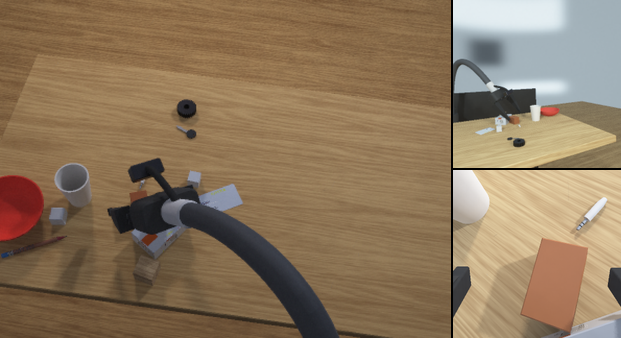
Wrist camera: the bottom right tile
The block near (555,284) is at a depth of 0.133 metres.
The vector from the plug near (592,212) to the surface at (501,304) has a length of 0.122 metres.
The plug near (592,212) sits 0.170 metres from the camera.
The z-distance from the camera to the surface at (565,200) is 0.187 metres.
From the lens, the surface at (539,329) is about 0.166 metres away.
Measured from the camera, the surface at (501,304) is 0.178 metres away.
Measured in 3D, the distance from the block near (555,284) to the surface at (463,175) is 0.117 metres.
